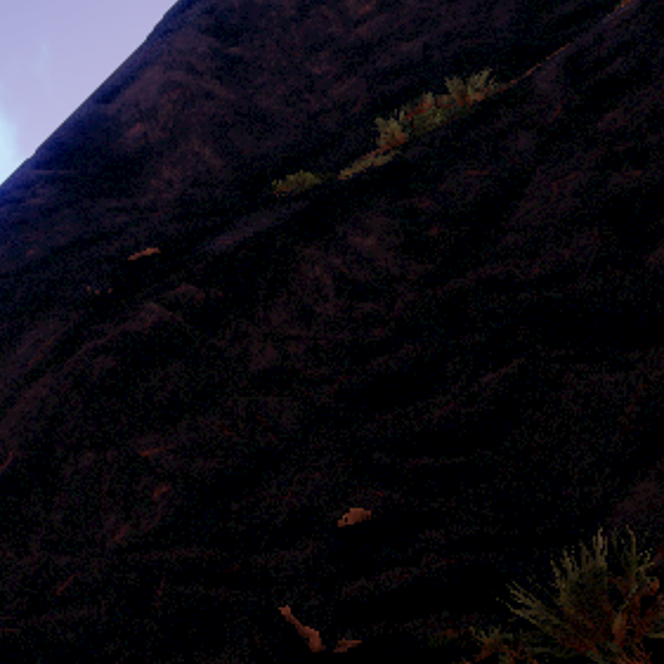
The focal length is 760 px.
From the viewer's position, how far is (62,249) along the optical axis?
8672mm

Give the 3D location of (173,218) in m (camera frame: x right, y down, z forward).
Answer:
(-1.92, -1.31, 8.99)

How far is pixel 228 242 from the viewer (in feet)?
23.3

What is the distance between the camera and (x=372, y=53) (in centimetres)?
1083

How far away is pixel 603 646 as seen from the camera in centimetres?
347

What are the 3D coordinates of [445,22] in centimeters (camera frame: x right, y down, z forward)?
(140, -401, 1072)

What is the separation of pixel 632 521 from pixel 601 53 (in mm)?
4857

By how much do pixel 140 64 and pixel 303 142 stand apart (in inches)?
121

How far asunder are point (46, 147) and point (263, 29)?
11.7ft

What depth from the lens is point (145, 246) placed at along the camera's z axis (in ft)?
27.4

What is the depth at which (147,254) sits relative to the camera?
8167 millimetres

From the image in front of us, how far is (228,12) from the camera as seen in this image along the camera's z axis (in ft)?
38.1

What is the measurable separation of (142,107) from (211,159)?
58.1 inches

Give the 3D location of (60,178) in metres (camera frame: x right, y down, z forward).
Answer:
(-3.66, -2.01, 9.98)

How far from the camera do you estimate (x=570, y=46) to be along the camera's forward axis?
8.15 metres

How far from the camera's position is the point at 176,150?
33.7 ft

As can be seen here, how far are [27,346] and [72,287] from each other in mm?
1044
